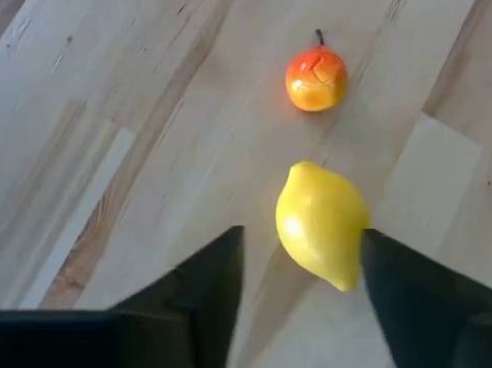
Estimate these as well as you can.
Would the lemon sit on the left once the photo is rotated through 180 degrees?
yes
Which is safer from a crop that removes the top part of the photo, the fruit located at (317, 78) or the lemon?
the lemon
Panning which way, left or right, would be sensible if you want the lemon centred in the shot?
right
